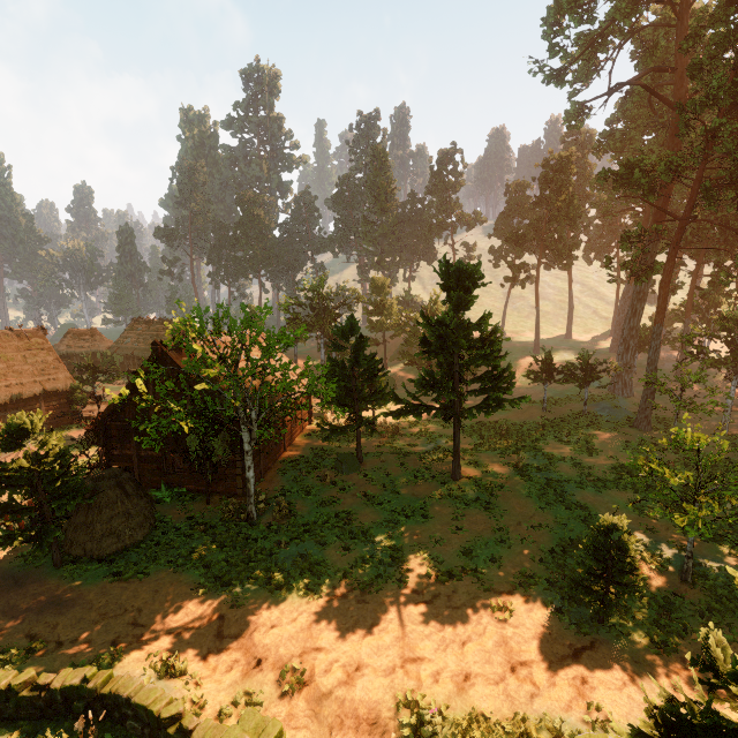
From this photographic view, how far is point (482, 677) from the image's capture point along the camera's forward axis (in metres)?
10.1

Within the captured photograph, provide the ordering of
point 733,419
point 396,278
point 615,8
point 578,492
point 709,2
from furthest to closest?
point 396,278 > point 709,2 > point 733,419 > point 615,8 > point 578,492

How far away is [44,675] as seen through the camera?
9289mm

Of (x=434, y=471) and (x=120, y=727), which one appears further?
(x=434, y=471)

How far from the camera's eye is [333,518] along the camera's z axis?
17.4m

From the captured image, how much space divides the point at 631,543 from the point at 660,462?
437cm

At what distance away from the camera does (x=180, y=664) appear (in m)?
10.7

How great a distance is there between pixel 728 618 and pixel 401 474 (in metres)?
13.3

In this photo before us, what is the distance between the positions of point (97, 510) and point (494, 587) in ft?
51.7

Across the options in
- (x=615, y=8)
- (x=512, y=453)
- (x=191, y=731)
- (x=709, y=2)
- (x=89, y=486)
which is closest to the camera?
(x=191, y=731)

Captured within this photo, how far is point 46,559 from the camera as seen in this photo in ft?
47.7

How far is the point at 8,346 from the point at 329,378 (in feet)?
89.9

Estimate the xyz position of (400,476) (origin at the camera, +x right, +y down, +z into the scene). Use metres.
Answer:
(1.77, 6.01, 20.56)

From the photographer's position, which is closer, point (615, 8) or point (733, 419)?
point (615, 8)

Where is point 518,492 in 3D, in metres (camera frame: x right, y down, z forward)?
(7.44, 6.17, 18.38)

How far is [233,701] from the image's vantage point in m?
9.81

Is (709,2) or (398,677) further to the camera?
(709,2)

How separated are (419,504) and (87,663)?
516 inches

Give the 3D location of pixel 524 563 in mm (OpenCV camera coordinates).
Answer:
(5904, 7397, 14047)

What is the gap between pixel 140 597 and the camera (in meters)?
13.1

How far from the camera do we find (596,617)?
1172 centimetres

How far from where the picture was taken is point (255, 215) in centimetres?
7131

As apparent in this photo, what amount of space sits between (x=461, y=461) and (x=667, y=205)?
92.3 ft
